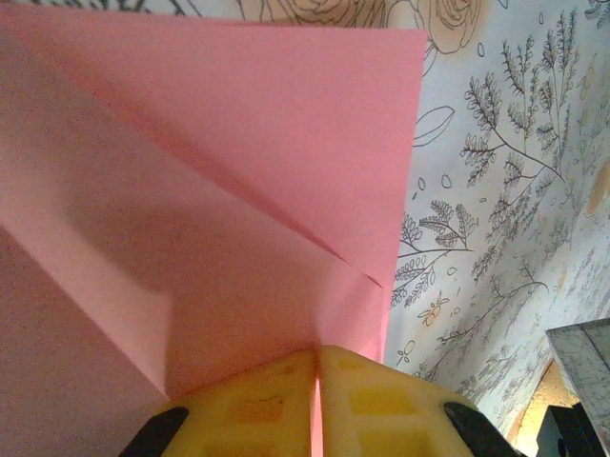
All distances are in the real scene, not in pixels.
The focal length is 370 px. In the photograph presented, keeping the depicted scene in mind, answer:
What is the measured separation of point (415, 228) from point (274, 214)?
0.171ft

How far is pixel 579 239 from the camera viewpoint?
9.82 inches

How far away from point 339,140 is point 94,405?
0.210 ft

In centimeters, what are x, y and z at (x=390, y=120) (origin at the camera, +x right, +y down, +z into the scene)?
(1.8, -2.4, 8.2)

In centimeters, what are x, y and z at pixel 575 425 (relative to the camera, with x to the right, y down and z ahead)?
(10.1, 7.4, 13.9)

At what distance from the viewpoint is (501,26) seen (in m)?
0.10

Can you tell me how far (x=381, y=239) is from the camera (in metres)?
0.09

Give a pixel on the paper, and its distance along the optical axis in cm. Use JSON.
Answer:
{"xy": [218, 190], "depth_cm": 6.2}

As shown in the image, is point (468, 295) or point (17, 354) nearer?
point (17, 354)

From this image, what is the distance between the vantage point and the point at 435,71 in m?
0.09

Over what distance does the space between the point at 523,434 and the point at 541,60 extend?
312mm

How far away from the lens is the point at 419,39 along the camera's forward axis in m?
0.08

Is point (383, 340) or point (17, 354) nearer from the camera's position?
point (17, 354)

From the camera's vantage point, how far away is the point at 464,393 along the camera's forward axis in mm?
185

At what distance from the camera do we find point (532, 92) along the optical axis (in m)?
0.13

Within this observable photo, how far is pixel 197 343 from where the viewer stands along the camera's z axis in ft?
0.23

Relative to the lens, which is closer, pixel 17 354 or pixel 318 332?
pixel 17 354

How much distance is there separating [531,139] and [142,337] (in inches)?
5.92
